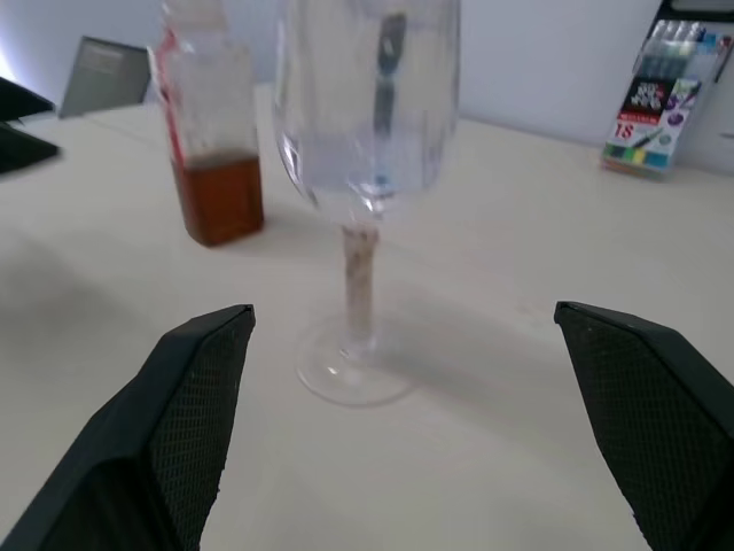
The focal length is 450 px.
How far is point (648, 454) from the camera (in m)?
0.071
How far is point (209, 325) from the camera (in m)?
0.082
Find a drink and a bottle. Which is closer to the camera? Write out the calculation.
Drink: at (220, 189), depth ≈ 32.6 cm
Bottle: at (204, 80), depth ≈ 27.3 cm
Compare the depths: 27.3 < 32.6
Answer: bottle
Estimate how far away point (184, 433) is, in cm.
6.4
